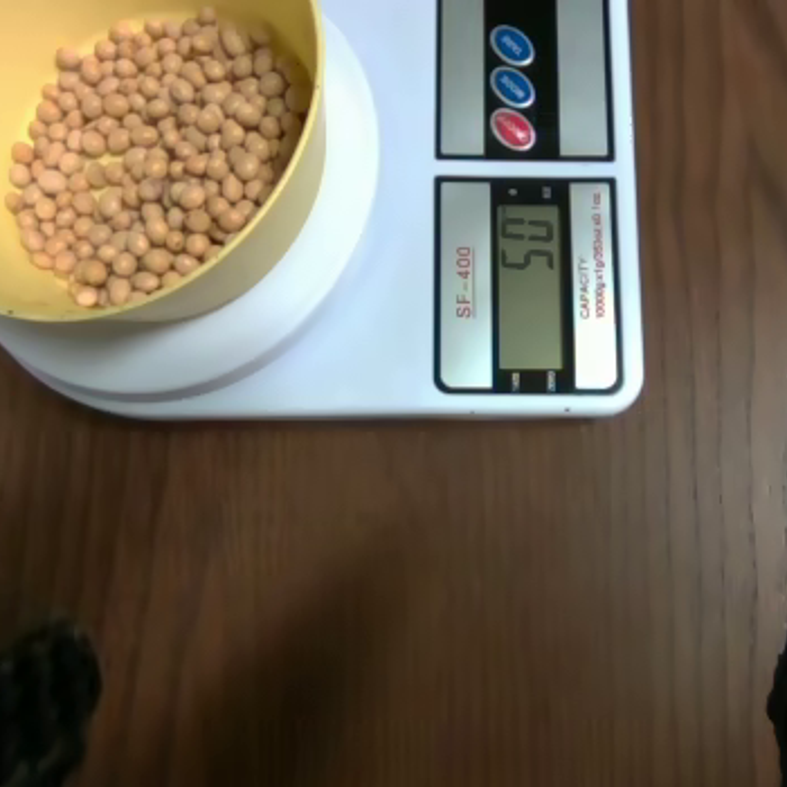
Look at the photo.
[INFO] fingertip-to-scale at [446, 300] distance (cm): 13.7
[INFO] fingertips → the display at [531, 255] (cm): 14.9
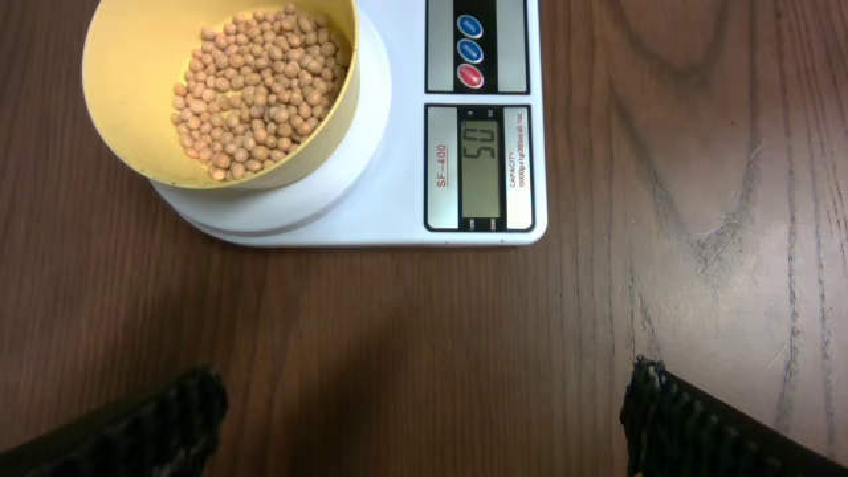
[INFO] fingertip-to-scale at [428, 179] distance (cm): 13.6
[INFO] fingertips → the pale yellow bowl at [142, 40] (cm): 20.5
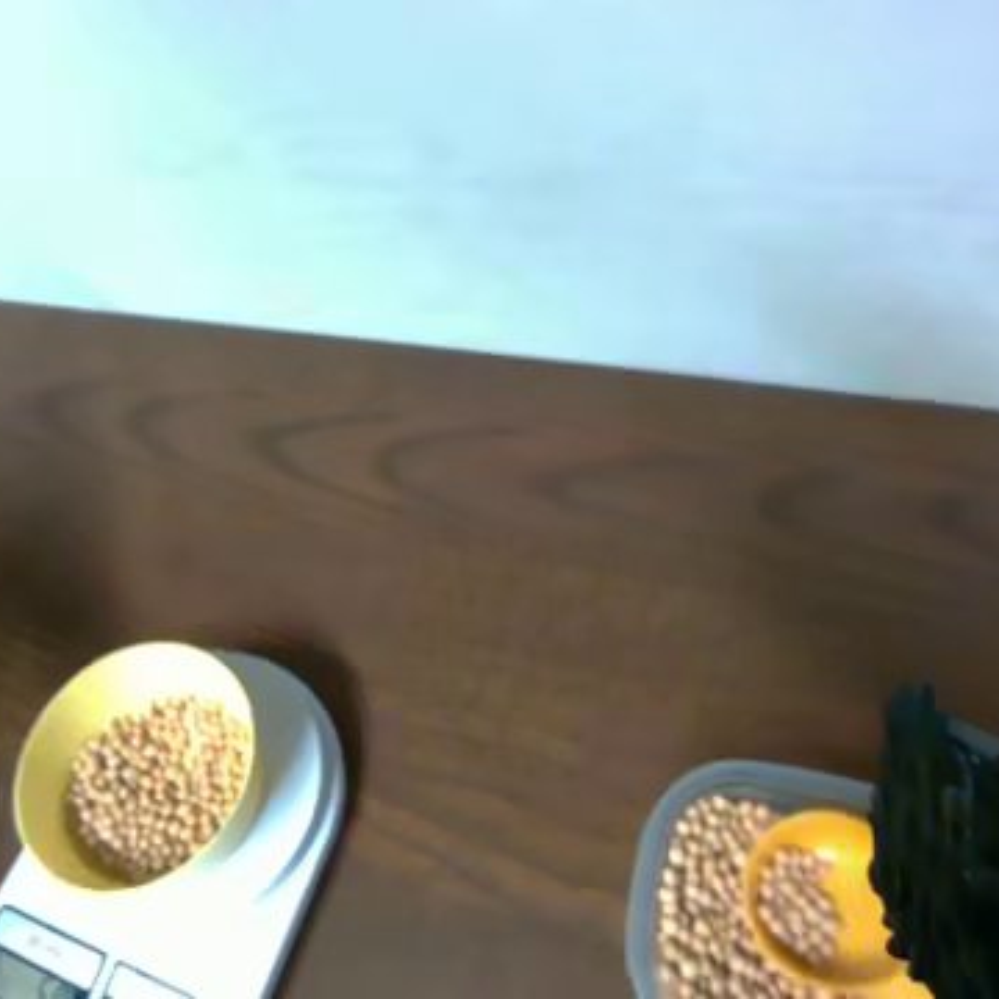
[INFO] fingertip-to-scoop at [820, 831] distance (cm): 33.4
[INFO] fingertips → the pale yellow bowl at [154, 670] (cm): 38.1
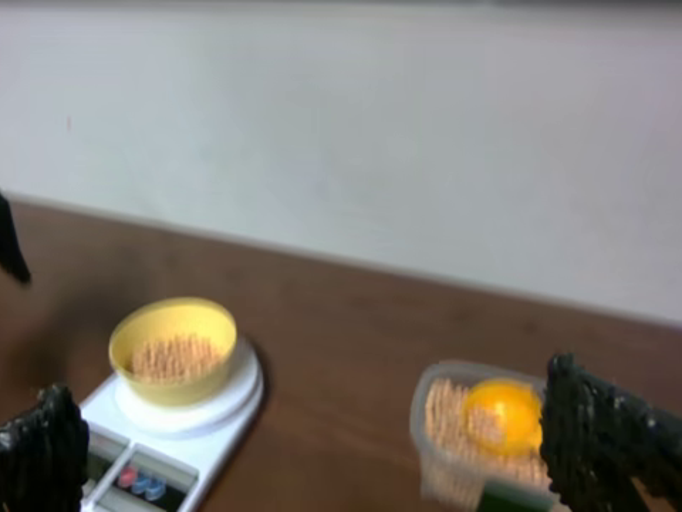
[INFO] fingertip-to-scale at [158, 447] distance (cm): 35.5
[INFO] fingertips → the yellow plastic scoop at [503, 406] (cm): 37.7
